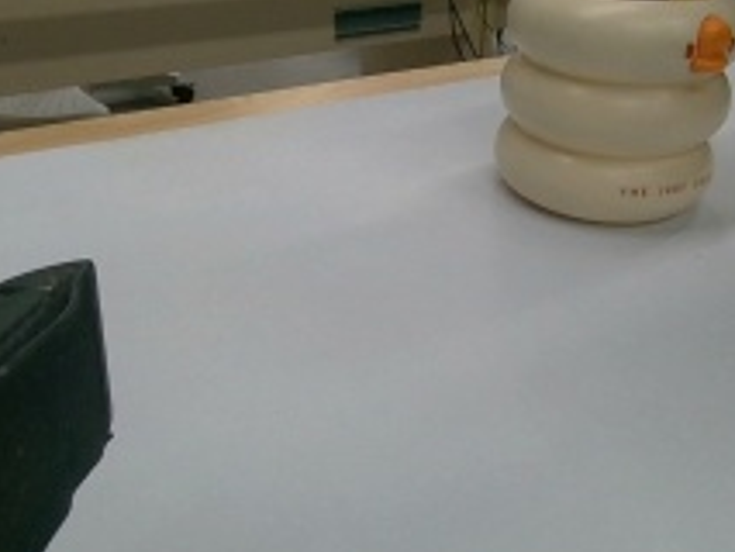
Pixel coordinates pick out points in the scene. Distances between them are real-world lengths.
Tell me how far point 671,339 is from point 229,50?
1370 mm

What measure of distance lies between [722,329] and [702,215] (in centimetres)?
9.4

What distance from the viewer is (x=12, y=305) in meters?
0.077

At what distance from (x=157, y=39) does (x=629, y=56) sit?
1284 mm

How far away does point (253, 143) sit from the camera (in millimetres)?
416

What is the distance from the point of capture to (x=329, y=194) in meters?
0.365

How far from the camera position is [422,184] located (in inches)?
14.81

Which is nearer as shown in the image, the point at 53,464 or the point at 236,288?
the point at 53,464

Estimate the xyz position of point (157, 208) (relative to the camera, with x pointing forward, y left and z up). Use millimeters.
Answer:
(350, 99, 32)

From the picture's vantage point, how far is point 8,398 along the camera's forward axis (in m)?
0.069

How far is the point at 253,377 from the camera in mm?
249

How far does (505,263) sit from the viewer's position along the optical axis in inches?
12.32

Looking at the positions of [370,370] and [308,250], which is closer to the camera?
[370,370]

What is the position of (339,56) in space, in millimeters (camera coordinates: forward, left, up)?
(1610, 60, 479)

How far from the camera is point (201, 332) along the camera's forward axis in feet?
0.884

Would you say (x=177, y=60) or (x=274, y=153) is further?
(x=177, y=60)

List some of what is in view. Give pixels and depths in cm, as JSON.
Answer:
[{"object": "cup", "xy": [622, 91], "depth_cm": 30.6}]
